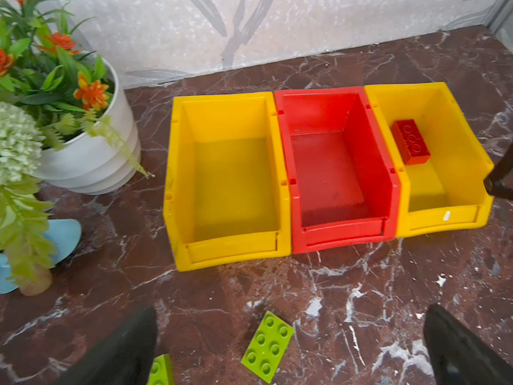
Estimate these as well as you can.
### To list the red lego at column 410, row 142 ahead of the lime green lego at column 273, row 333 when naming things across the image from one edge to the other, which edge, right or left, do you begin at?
right

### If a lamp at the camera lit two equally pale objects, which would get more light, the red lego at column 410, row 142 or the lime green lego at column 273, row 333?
the lime green lego

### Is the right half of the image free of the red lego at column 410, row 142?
no

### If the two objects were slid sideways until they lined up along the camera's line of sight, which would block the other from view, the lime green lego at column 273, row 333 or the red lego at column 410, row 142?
the lime green lego

